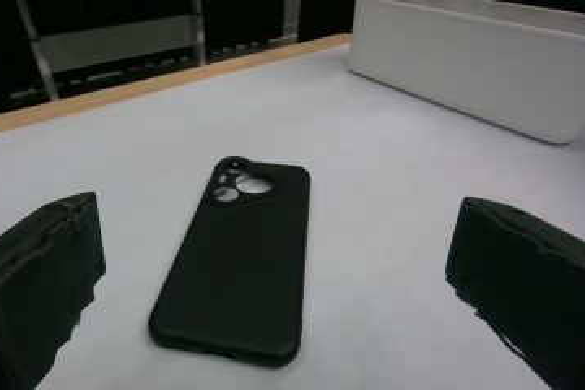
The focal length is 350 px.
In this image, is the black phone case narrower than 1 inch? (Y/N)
N.

